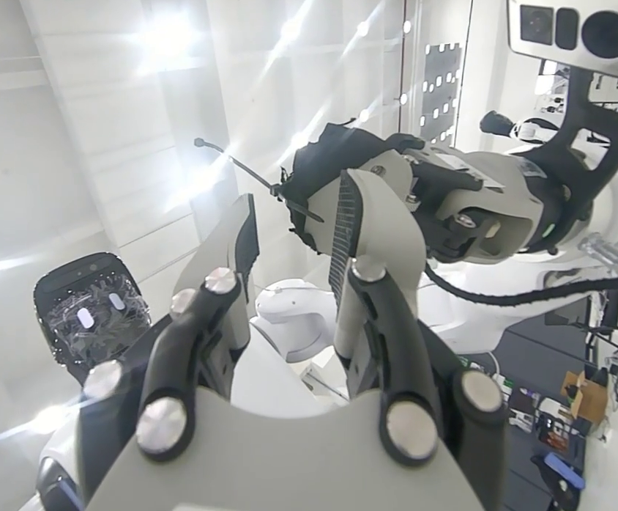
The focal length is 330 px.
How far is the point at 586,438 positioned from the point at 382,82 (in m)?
6.352

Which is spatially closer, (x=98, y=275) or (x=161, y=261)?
(x=98, y=275)

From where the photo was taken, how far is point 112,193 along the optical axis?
4263mm

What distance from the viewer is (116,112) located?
3.921 m

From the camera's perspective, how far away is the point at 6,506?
4329 millimetres

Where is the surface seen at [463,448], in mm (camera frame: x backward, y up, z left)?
(-72, -35, -29)

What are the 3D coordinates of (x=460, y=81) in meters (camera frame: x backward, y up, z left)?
(-6.684, 3.808, -3.307)

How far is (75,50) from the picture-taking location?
11.196 ft

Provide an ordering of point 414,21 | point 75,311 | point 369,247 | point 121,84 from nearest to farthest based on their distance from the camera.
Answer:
point 369,247, point 75,311, point 121,84, point 414,21

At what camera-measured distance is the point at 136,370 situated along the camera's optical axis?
7.8 cm

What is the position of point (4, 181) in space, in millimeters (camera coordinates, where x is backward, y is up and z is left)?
(-3465, 862, 3519)

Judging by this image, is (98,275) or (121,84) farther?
(121,84)

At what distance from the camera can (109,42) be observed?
358.0cm

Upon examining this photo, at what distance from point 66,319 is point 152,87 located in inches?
183.59

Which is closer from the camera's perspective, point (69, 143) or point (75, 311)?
point (75, 311)

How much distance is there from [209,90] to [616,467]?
6021 millimetres

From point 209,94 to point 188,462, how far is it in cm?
537.4

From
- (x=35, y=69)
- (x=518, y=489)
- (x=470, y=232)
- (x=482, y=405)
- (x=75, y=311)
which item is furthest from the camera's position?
(x=518, y=489)

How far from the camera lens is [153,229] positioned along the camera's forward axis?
4.799m

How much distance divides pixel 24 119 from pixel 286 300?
462.2 cm

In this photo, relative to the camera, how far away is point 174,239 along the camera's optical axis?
16.566 feet

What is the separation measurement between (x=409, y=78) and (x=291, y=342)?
26.067ft

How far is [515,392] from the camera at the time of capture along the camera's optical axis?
4721 millimetres
